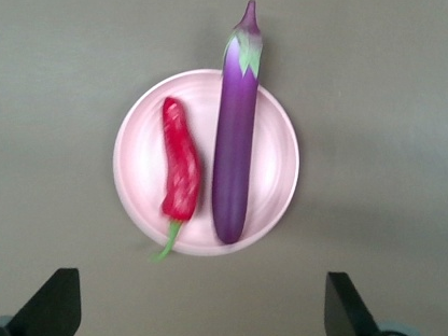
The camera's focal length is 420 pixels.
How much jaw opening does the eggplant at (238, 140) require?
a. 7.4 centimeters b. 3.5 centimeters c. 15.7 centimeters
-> b
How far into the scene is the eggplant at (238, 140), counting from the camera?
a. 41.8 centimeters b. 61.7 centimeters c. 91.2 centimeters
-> a
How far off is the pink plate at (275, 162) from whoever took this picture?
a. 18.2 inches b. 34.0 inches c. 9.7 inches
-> a
